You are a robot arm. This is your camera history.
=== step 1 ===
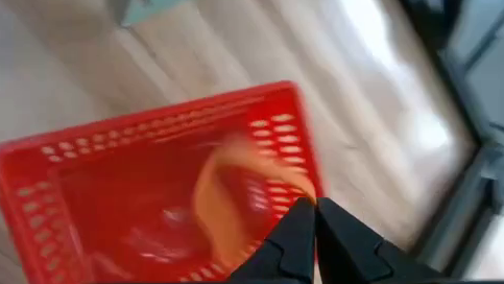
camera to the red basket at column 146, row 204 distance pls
8.6 inches
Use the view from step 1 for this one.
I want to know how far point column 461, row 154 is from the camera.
14.3 inches
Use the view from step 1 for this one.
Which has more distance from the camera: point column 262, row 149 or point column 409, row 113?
point column 409, row 113
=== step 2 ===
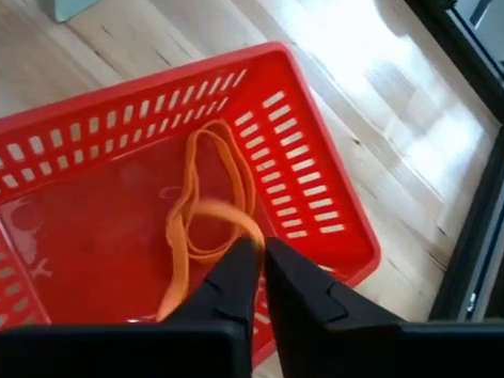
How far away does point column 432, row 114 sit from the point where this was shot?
11.6 inches
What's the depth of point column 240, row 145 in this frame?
7.8 inches
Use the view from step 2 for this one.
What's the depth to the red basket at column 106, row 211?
6.4 inches
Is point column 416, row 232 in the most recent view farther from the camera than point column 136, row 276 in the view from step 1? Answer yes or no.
yes
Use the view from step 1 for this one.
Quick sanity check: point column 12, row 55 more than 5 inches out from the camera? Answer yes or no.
yes
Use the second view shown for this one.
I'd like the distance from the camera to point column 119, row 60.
7.0 inches
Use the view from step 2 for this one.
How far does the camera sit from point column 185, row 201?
7.0 inches
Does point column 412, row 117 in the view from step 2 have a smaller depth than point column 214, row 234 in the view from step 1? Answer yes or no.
no
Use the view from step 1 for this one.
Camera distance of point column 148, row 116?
6.6 inches
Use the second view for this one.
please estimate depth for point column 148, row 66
7.3 inches
